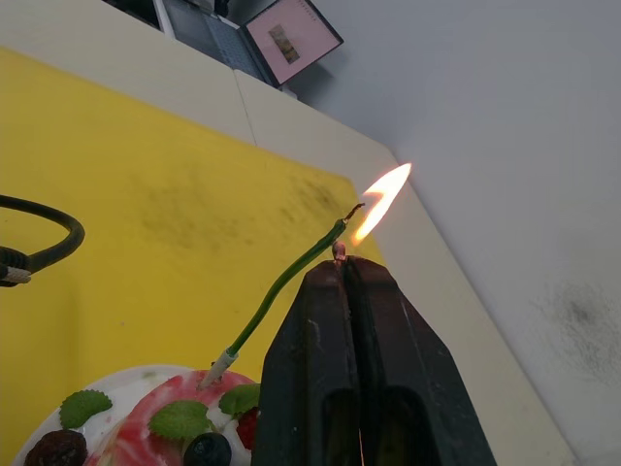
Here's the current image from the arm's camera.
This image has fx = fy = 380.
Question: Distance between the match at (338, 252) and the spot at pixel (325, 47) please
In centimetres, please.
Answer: roughly 109.7 cm

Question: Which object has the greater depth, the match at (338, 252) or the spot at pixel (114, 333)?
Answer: the spot at pixel (114, 333)

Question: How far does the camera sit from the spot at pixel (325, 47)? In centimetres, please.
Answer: roughly 106.6 cm

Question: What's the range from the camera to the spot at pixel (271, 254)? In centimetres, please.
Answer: roughly 34.4 cm

